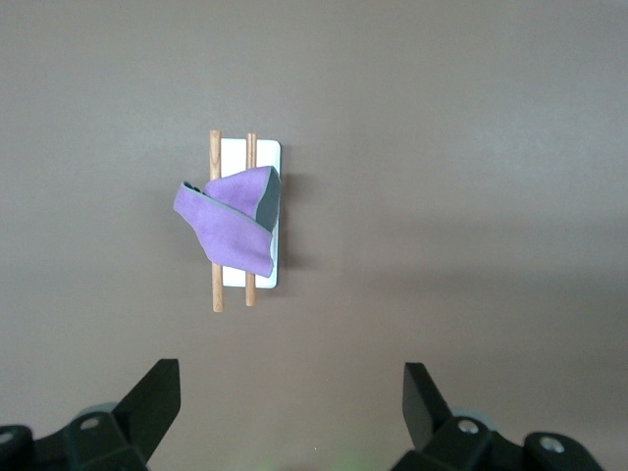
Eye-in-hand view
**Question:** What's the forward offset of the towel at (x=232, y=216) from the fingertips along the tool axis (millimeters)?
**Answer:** 335

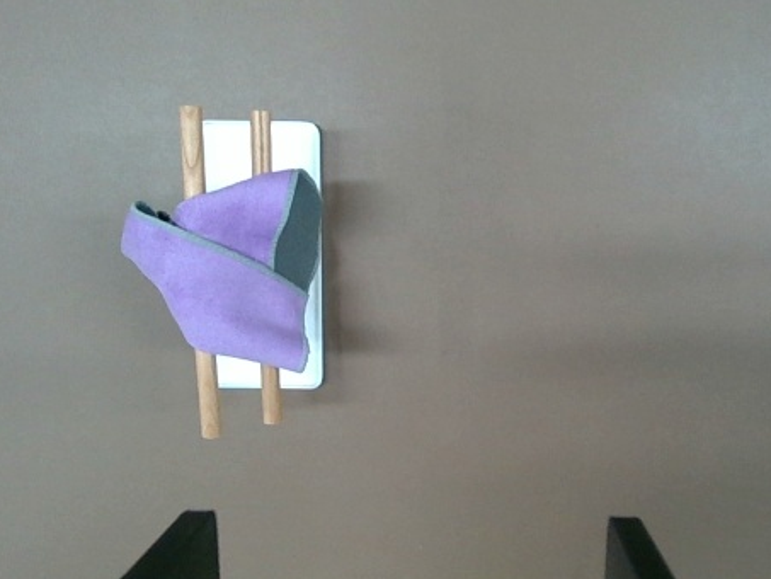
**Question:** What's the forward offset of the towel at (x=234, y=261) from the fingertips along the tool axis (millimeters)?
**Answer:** 310

